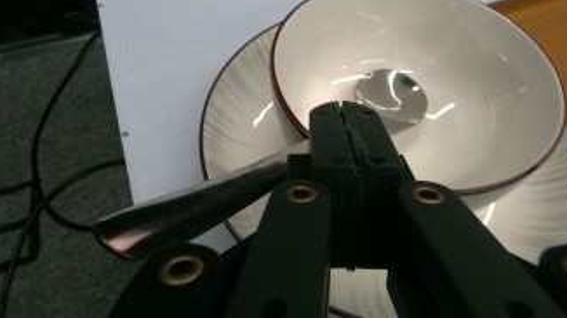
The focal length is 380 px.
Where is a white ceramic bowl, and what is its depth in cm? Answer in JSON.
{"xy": [409, 26], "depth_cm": 19.3}
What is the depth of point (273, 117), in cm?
20.7
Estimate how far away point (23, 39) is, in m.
1.197
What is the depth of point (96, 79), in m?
1.130
